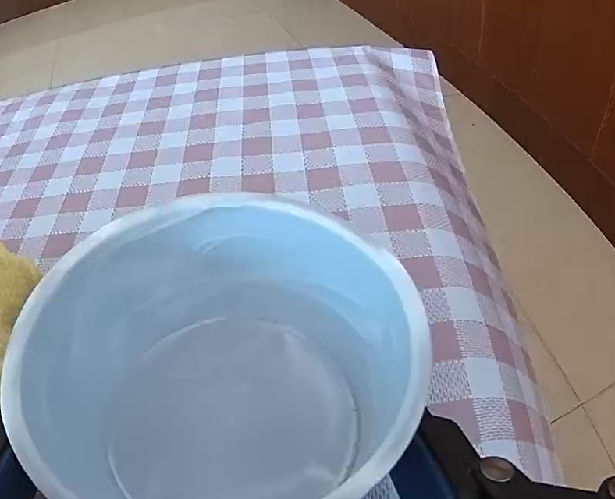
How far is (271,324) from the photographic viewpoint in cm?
12.7

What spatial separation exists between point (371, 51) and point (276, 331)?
0.796 ft

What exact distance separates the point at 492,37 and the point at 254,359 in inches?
41.27

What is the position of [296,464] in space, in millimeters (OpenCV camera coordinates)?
(-1, 52, 108)

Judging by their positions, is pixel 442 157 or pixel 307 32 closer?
pixel 442 157

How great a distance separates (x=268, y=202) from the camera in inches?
4.44

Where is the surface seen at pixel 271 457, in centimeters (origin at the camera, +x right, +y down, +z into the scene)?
(-0.7, 5.1, 10.9)

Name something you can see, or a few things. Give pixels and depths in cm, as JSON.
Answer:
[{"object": "blue bowl", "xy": [218, 368], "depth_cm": 12.0}]

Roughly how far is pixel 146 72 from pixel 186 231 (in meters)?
0.231

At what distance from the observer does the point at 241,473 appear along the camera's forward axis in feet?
0.347

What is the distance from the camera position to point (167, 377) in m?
0.118

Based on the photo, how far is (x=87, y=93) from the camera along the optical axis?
284mm

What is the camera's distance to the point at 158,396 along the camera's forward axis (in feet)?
0.376

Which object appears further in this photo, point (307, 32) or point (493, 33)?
point (307, 32)

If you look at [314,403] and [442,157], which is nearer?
[314,403]

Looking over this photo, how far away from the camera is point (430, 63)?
31.3 centimetres

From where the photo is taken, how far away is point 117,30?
1611 millimetres

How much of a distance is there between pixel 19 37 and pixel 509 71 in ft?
6.456
